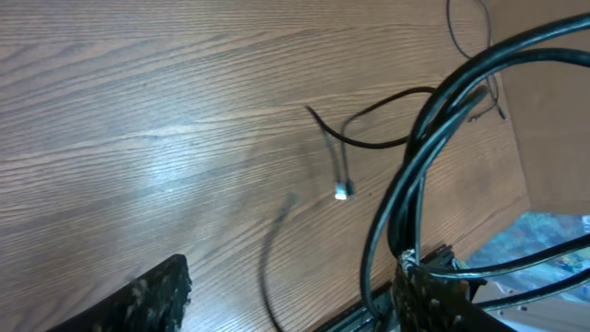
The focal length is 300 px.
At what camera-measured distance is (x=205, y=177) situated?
422 mm

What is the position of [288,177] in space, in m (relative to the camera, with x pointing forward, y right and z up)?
(0.484, -0.013, -0.018)

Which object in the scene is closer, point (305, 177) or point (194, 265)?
point (194, 265)

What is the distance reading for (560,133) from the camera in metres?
0.752

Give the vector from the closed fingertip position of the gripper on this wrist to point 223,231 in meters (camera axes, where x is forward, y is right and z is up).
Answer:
(0.333, -0.102, -0.058)

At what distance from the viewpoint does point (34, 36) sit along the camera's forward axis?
34.2 cm

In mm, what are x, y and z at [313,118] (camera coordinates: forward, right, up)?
(517, 31, 82)

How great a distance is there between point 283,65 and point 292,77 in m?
0.024

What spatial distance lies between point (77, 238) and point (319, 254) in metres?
0.338

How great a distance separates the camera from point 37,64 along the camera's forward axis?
0.341 m

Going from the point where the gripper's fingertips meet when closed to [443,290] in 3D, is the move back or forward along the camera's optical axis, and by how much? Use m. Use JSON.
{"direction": "back", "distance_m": 0.025}

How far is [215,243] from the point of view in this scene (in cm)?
42.1

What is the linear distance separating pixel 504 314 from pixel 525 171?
0.619 metres

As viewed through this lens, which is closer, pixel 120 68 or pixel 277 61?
pixel 120 68

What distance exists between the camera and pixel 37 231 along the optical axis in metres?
0.329

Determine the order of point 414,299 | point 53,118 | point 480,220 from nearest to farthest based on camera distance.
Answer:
point 414,299 < point 53,118 < point 480,220

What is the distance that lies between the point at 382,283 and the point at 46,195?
0.530 metres

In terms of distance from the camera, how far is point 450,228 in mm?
670

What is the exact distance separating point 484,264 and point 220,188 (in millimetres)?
1009

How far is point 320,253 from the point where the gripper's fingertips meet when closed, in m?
0.423

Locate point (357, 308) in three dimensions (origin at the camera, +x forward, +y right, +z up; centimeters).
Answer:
(51.7, 10.6, -24.6)

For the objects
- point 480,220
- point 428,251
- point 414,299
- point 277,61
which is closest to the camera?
point 414,299

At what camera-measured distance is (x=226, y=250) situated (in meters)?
0.427

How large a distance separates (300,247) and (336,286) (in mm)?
100

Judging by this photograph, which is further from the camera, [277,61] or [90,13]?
[277,61]

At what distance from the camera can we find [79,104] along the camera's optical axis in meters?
0.357

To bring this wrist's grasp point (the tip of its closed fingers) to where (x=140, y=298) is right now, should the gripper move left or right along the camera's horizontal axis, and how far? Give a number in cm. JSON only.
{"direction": "left", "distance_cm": 3.4}
